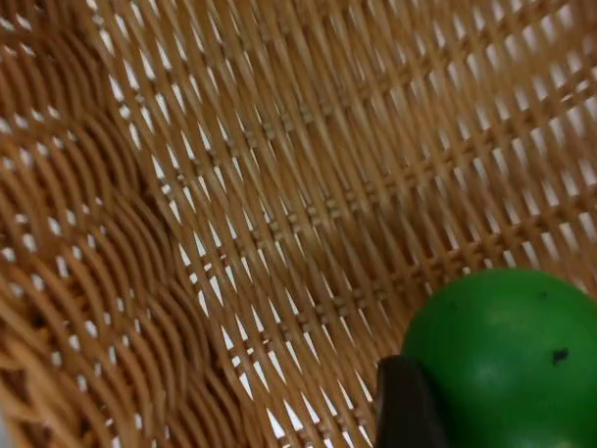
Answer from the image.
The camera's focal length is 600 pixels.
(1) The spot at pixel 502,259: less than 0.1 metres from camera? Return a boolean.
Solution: false
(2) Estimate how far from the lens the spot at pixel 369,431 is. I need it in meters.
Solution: 0.175
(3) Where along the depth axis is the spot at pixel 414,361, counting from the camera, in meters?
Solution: 0.113
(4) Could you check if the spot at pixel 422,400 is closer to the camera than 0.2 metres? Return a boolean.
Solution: true
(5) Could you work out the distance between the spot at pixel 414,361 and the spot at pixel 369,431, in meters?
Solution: 0.070
